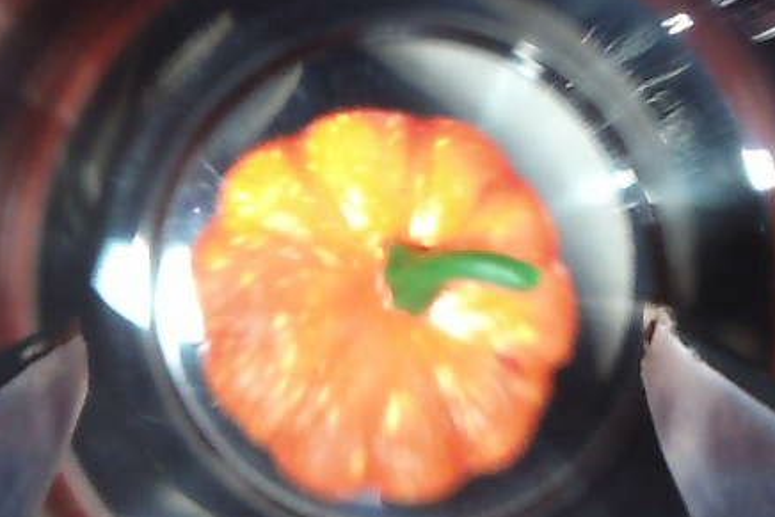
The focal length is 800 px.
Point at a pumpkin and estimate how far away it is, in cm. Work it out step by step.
Position in the image: (383, 281)
Edge pixels: (364, 108), (408, 502)
Size in the image = sqrt((408 - 364)**2 + (502 - 108)**2) = 396 px
True size ~ 7.2 cm
Distance = focal length * true size / size in the image = 800 * 7.2 / 396 = 14.5 cm
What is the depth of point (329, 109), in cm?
21.8
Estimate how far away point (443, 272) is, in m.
0.141
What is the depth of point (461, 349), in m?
0.145
